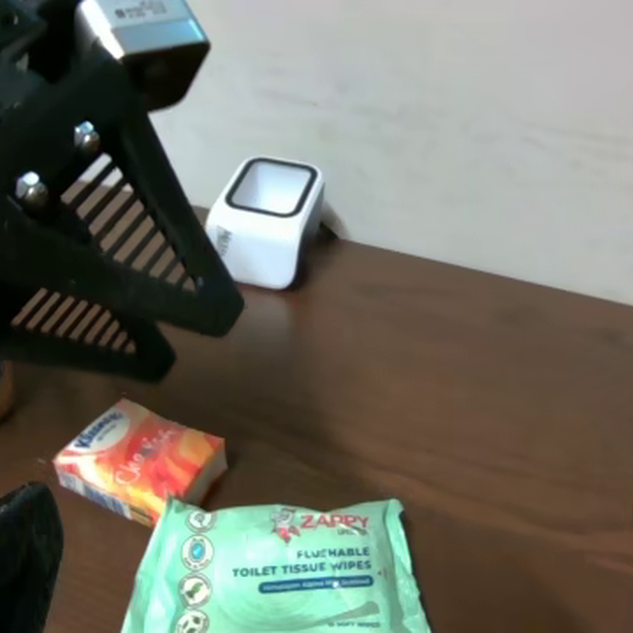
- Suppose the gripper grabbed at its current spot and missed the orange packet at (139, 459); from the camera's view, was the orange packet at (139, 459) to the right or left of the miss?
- left
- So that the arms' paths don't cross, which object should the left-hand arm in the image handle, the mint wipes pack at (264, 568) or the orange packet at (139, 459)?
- the orange packet
